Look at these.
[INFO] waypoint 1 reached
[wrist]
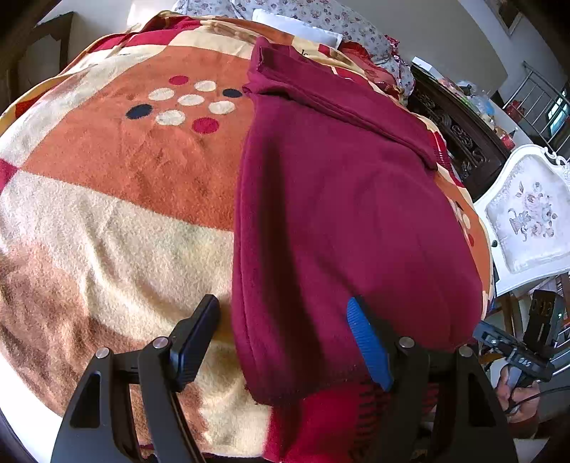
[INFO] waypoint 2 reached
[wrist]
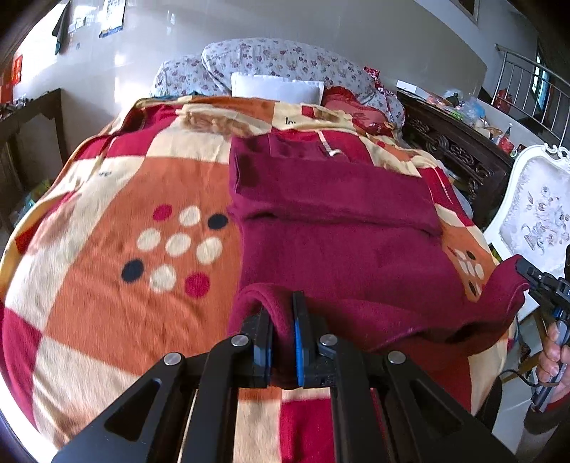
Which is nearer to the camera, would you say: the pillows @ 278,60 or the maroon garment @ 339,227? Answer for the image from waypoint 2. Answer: The maroon garment.
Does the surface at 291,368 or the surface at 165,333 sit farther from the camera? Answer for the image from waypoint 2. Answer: The surface at 165,333.
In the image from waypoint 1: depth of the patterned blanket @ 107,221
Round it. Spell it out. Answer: Eleven centimetres.
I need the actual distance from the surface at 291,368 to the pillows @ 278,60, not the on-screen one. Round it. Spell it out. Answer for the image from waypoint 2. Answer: One hundred eleven centimetres.
